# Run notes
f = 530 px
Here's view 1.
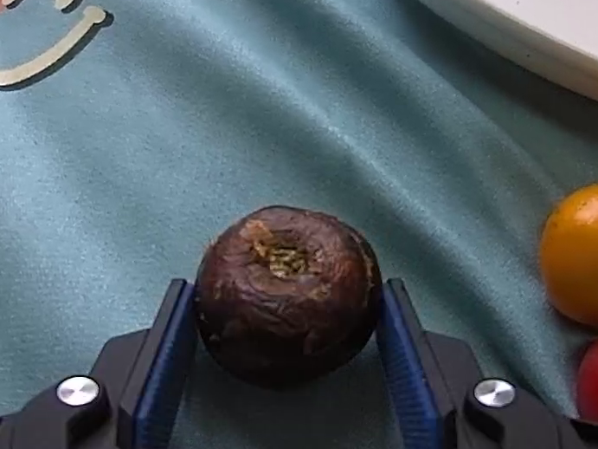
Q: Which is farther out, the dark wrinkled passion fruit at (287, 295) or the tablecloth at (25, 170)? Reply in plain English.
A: Probably the tablecloth.
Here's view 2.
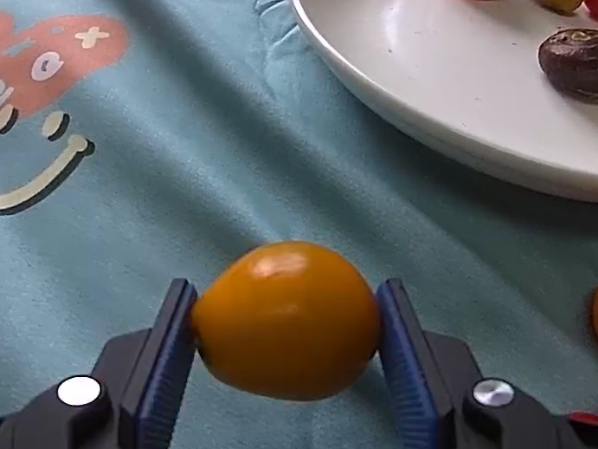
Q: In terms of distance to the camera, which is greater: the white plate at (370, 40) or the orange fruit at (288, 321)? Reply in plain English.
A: The white plate, by depth.
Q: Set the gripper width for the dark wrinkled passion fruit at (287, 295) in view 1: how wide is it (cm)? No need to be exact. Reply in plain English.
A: It measures about 4 cm.
